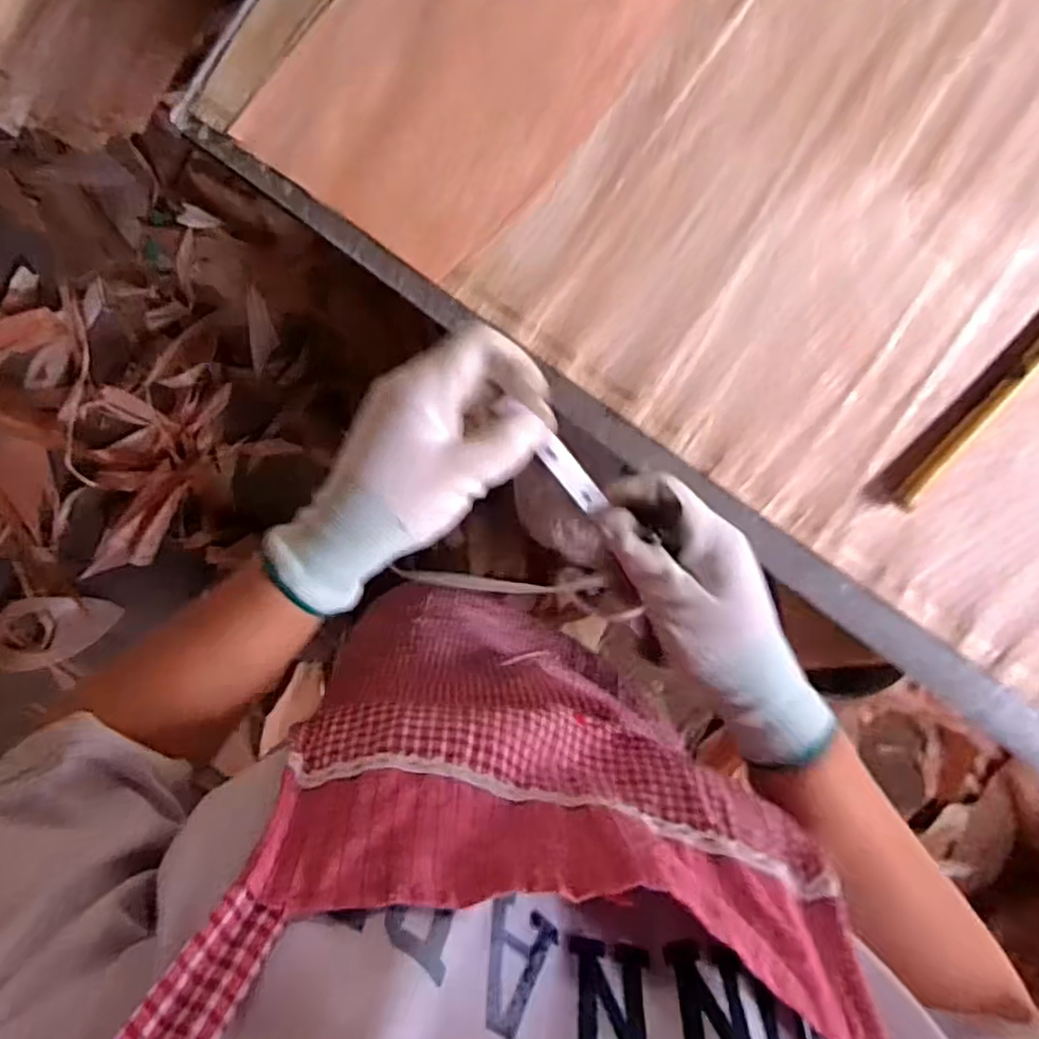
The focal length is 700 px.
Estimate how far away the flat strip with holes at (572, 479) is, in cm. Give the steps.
Edge pixels: (544, 442), (599, 511)
Physical size ~ 4.7 cm
Size in the image = sqrt((599 - 544)**2 + (511 - 442)**2) = 88 px
Depth = focal length * physical size / size in the image = 700 * 4.7 / 88 = 37.4 cm
